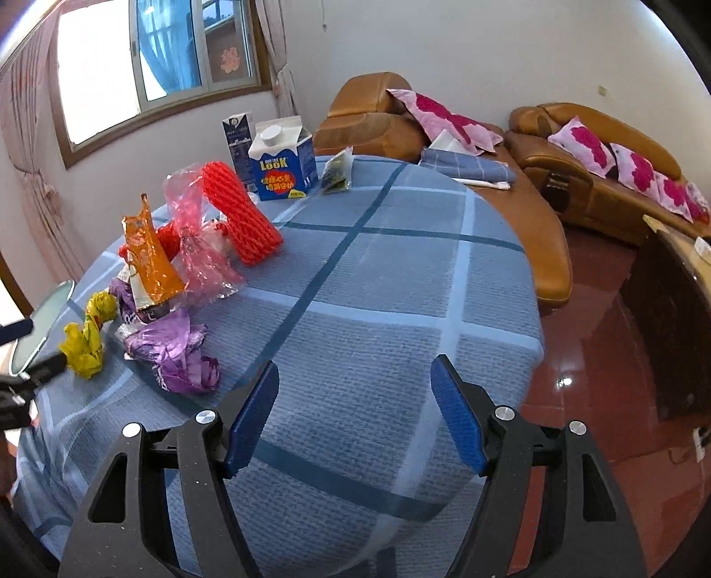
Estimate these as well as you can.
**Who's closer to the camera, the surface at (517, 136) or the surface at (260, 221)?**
Comparing the surface at (517, 136) with the surface at (260, 221), the nearer to the camera is the surface at (260, 221).

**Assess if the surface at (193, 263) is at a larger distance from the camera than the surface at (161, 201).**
no

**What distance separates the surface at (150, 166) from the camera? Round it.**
Judging by eye, the surface at (150, 166) is 111 centimeters from the camera.

